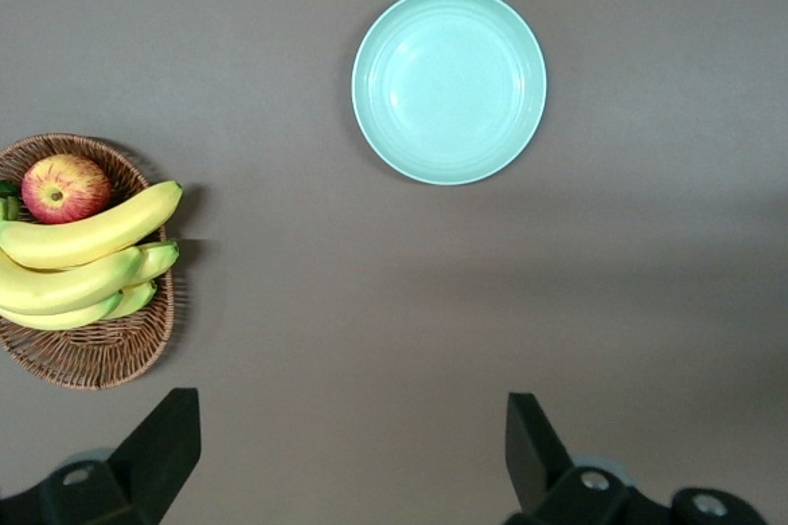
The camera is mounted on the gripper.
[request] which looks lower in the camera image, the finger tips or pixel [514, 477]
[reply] Pixel [514, 477] is lower in the camera image.
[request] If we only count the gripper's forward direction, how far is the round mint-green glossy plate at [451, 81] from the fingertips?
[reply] Roughly 40.1 centimeters.
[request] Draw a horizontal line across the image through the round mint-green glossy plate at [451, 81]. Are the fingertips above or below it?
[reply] The fingertips appear below the round mint-green glossy plate at [451, 81] in the image.
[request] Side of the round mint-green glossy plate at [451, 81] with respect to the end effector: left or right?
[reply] The answer is right.
